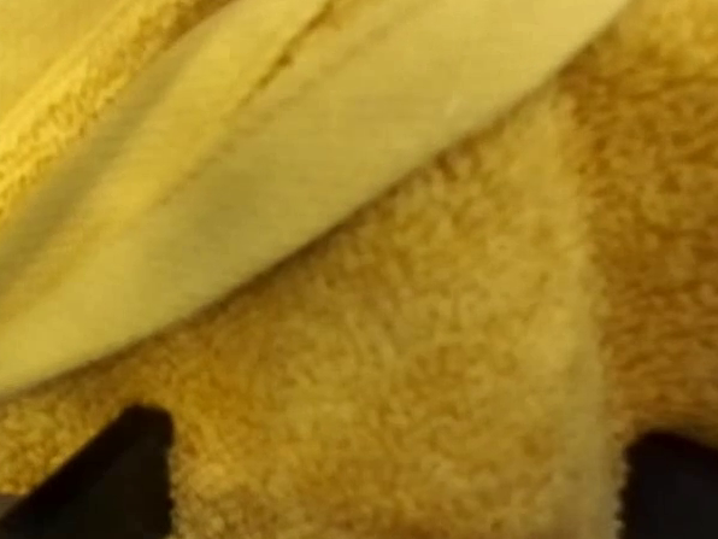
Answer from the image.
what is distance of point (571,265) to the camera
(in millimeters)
approx. 142 mm

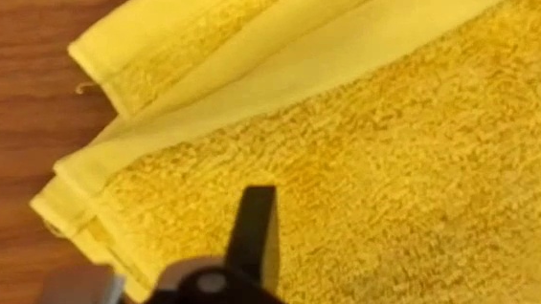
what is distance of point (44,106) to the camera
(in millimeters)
approx. 248 mm

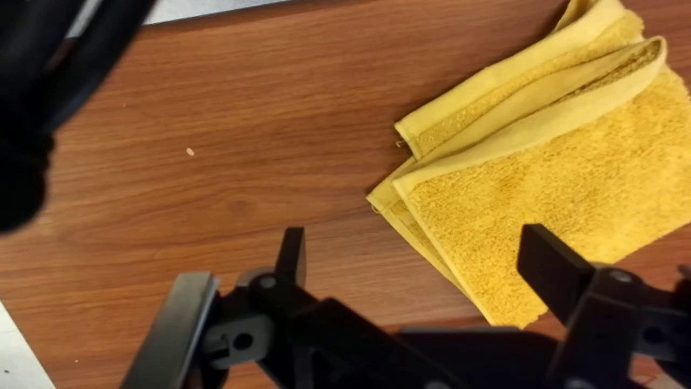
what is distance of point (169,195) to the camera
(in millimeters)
approx. 294 mm

